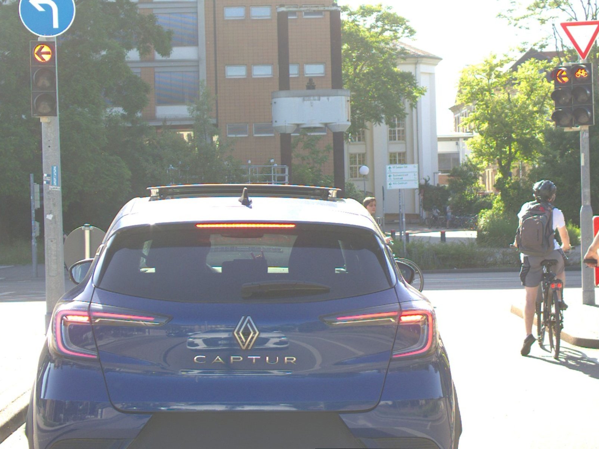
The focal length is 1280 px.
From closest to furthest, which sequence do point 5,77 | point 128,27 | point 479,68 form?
point 5,77, point 128,27, point 479,68

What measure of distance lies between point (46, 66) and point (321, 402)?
48.4 m

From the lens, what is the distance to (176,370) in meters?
4.87

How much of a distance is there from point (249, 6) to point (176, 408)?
76006mm

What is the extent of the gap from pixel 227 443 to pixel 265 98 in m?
75.1

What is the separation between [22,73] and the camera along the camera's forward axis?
2020 inches

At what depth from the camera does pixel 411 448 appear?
194 inches

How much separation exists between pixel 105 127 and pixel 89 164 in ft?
5.87

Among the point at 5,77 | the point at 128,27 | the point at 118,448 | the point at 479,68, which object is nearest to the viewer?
the point at 118,448

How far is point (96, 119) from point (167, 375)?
159ft

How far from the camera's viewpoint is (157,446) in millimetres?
4818

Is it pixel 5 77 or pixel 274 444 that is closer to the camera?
pixel 274 444

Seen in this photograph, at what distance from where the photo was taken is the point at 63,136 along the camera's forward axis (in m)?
52.4

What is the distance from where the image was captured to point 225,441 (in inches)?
193

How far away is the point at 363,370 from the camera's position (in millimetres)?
4957

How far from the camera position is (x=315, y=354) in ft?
16.1

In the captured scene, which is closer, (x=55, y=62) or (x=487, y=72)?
(x=55, y=62)

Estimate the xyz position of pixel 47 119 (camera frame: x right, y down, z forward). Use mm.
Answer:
(-10360, -4282, 52613)

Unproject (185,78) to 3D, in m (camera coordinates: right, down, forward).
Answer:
(-7.08, -9.04, 79.53)

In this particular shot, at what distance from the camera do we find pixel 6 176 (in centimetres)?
5116

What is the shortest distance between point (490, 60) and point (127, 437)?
7665 centimetres

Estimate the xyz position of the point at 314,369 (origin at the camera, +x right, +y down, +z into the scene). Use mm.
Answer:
(57, 552, 4923)

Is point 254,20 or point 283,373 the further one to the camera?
point 254,20
